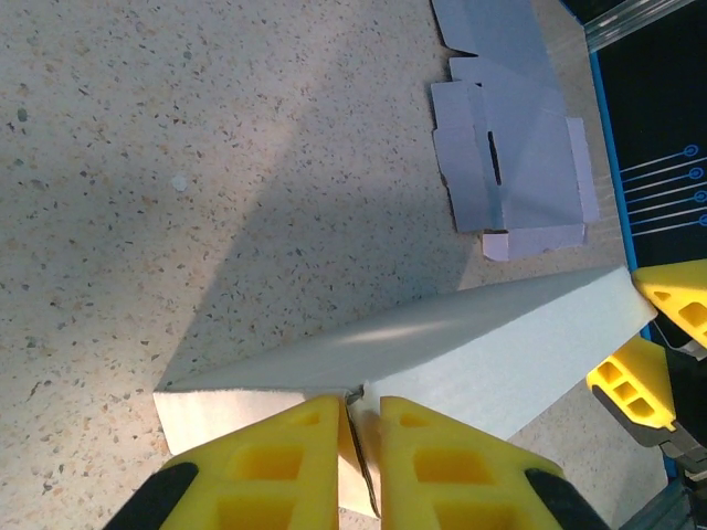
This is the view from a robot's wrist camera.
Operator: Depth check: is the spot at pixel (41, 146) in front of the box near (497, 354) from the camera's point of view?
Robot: No.
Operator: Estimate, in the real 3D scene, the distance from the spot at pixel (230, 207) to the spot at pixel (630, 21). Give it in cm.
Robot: 80.5 centimetres.
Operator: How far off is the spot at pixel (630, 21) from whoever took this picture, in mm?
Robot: 707 millimetres.
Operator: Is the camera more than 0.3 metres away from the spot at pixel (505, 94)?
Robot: Yes.
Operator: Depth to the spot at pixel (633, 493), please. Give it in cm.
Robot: 49.1 centimetres.
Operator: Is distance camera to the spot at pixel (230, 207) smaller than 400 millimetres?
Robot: Yes.
